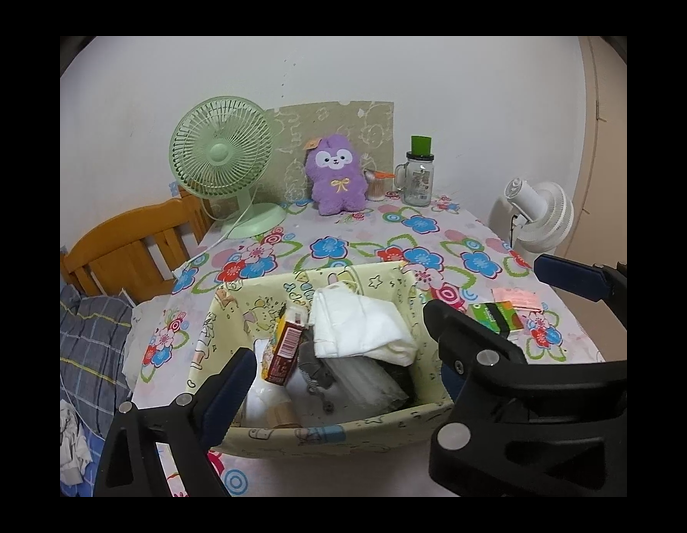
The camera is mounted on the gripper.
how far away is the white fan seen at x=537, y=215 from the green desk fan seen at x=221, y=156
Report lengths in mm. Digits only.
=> 923
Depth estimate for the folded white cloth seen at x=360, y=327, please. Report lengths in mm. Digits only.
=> 179
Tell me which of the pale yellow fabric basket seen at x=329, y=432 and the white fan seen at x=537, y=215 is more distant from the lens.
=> white fan
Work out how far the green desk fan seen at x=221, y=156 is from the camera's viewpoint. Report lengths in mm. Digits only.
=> 362
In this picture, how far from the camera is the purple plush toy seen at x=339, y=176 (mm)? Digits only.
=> 538
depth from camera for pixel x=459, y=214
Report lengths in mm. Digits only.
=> 557
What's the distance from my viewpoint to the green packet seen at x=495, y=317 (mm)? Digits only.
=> 252
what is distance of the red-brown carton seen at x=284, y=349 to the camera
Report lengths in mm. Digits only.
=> 193
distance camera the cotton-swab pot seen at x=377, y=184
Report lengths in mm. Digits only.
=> 603
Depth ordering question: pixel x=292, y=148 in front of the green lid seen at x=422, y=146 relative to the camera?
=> Nope.
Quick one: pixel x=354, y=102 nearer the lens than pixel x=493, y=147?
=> Yep.
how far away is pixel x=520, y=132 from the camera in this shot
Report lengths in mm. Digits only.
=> 608
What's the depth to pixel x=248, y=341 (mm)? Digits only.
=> 241
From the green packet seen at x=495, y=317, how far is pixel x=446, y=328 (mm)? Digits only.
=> 232
